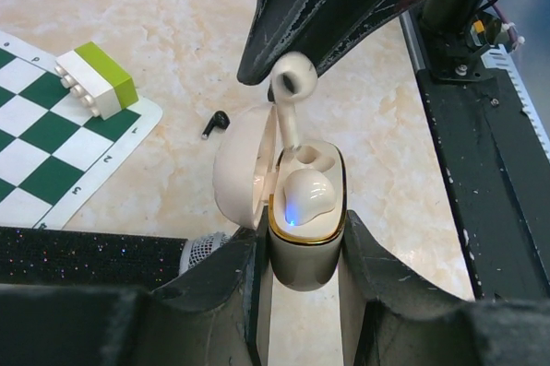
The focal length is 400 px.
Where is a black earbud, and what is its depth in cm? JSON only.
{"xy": [215, 120], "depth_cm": 38.1}
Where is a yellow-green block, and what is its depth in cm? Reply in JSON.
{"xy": [89, 53], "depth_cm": 37.2}
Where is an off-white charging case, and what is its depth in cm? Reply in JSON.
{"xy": [247, 175], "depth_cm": 10.8}
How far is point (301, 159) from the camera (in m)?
0.131
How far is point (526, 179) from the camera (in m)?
0.395
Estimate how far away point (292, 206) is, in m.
0.110
